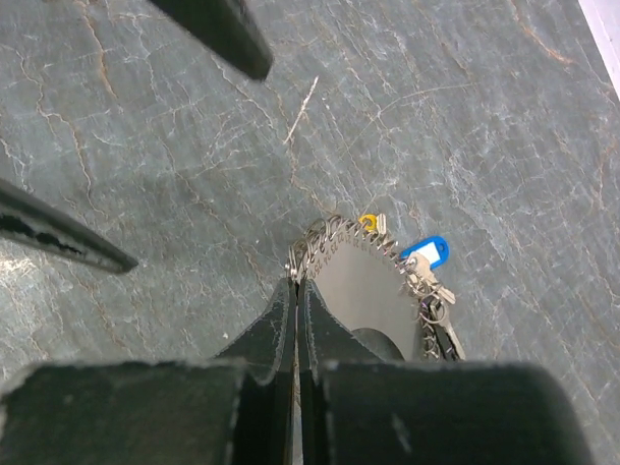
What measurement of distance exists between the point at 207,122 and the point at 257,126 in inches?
1.36

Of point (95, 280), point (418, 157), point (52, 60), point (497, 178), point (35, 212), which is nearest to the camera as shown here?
point (35, 212)

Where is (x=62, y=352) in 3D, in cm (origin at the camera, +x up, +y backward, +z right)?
(-6.4, -20.8, -13.2)

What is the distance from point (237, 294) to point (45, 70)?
181mm

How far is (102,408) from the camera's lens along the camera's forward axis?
1.25 inches

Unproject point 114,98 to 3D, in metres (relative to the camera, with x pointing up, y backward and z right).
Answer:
(0.085, -0.250, -0.124)

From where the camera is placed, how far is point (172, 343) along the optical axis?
228 mm

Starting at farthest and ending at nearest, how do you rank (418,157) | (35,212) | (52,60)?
(418,157), (52,60), (35,212)

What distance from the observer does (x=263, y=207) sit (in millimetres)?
268

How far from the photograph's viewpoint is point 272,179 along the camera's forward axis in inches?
10.82

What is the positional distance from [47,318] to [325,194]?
0.186m

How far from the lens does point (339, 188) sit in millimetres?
292

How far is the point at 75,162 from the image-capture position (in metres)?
0.233

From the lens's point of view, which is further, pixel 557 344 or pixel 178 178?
pixel 557 344

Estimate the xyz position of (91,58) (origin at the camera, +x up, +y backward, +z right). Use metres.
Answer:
(0.111, -0.251, -0.140)

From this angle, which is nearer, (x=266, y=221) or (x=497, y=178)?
(x=266, y=221)

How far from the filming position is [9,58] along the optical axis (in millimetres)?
233

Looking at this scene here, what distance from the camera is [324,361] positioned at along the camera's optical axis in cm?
7.8

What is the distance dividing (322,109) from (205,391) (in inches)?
11.49

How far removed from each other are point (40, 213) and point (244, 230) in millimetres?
177

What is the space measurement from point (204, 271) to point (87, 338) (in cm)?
7.3

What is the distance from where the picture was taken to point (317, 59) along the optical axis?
314 millimetres

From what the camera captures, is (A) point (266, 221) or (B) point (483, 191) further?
(B) point (483, 191)
